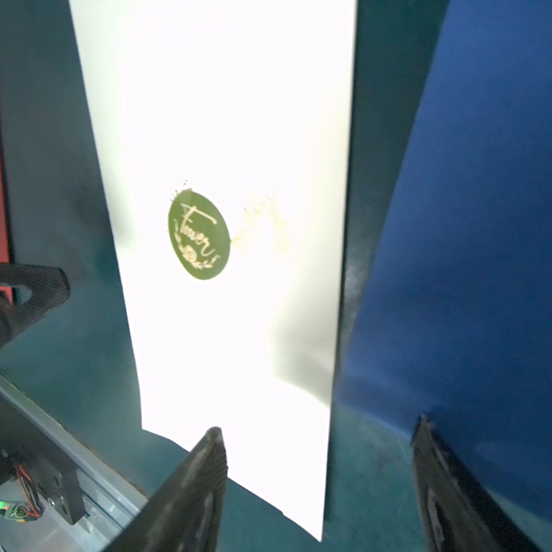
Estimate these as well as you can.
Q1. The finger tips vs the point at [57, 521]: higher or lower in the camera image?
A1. Higher

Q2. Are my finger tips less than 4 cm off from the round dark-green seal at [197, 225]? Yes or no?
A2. No

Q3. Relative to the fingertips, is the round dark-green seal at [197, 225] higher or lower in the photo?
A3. Higher

